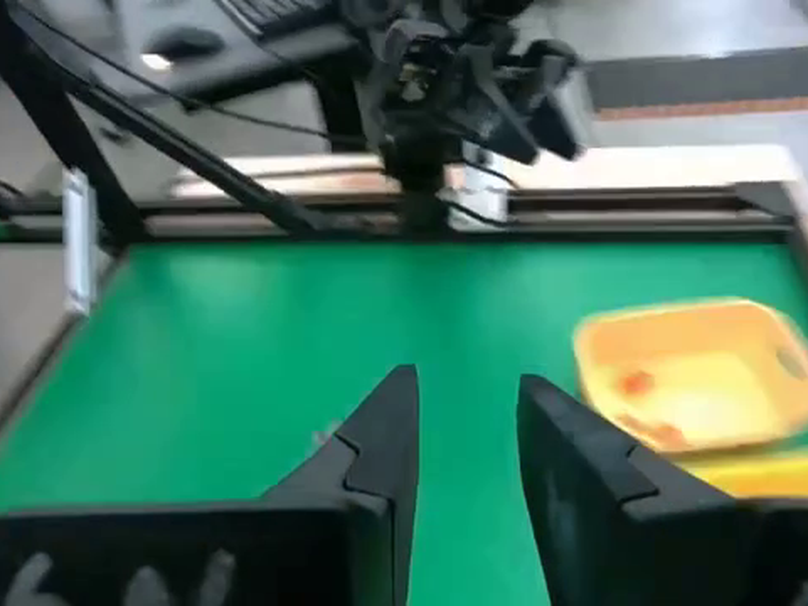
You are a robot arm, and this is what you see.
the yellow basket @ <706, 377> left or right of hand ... right
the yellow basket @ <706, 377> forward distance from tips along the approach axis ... 30.1cm
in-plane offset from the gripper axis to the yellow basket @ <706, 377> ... 22.8cm to the right, 15.8cm down
